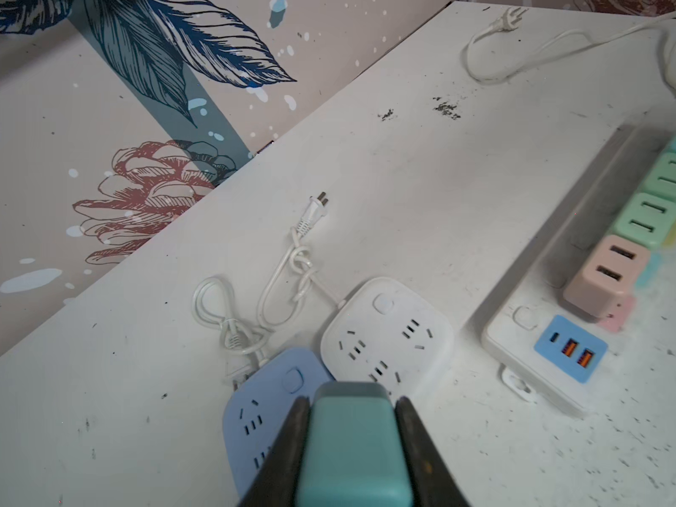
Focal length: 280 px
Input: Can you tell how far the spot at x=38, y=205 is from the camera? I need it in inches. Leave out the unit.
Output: 16.0
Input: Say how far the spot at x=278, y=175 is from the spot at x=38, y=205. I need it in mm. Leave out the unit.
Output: 322
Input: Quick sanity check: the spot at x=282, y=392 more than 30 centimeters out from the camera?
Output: no
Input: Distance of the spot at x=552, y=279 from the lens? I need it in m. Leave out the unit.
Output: 0.222
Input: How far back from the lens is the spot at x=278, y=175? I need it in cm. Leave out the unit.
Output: 46.3
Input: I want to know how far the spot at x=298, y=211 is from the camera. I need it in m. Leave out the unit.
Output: 0.405
